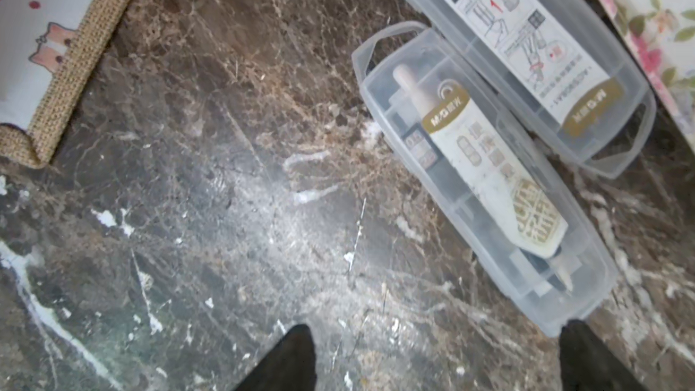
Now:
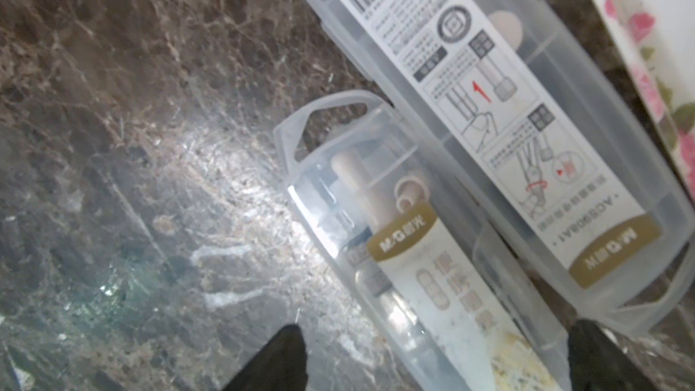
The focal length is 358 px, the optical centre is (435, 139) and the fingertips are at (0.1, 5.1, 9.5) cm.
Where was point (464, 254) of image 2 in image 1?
[490, 123]
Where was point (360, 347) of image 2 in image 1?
[412, 226]
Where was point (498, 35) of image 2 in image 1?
out of view
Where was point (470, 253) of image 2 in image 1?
[494, 123]
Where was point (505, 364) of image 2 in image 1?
[523, 203]
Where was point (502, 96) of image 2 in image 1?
[510, 7]
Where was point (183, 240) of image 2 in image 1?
[278, 151]
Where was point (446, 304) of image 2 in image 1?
[479, 161]
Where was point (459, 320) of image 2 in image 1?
[489, 172]
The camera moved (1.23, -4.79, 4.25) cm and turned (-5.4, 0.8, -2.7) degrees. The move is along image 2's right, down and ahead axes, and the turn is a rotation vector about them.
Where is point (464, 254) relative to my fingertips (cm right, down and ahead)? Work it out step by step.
Same point in image 1: (490, 123)
Lens distortion: small
With the camera's turn undone = (490, 123) rotated by (5.4, -0.8, 2.7) degrees = (487, 92)
Disparity in y = 92 - 254 = -162 px
Pixels from centre = 92 - 139 = -47 px
Depth = (focal length * move down - pixels from centre * move ahead) / disparity = (358 * (-4.79) - (-47) * 4.25) / (-162) = (-1714.82 - (-199.75)) / (-162) = -1515.07 / (-162) = 9.4 cm
Right of the camera ≈ 0.8 cm
Down from the camera ≈ 2.8 cm
From the fingertips = (right, down, depth) - fingertips = (0.8, 2.8, 9.4) - (0.1, 5.1, 9.5) = (0.7, -2.3, -0.1) cm
Would the fingertips close on that exact spot? no
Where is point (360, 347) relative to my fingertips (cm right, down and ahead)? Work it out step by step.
Same point in image 1: (412, 226)
Lens distortion: small
With the camera's turn undone = (412, 226) rotated by (5.4, -0.8, 2.7) degrees = (404, 190)
Disparity in y = 190 - 347 = -157 px
Pixels from centre = 190 - 139 = 51 px
Depth = (focal length * move down - pixels from centre * move ahead) / disparity = (358 * (-4.79) - 51 * 4.25) / (-157) = (-1714.82 - 216.75) / (-157) = -1931.57 / (-157) = 12.3 cm
Right of the camera ≈ -2.6 cm
Down from the camera ≈ 6.7 cm
From the fingertips = (right, down, depth) - fingertips = (-2.6, 6.7, 12.3) - (0.1, 5.1, 9.5) = (-2.7, 1.6, 2.8) cm
Would the fingertips close on that exact spot? no
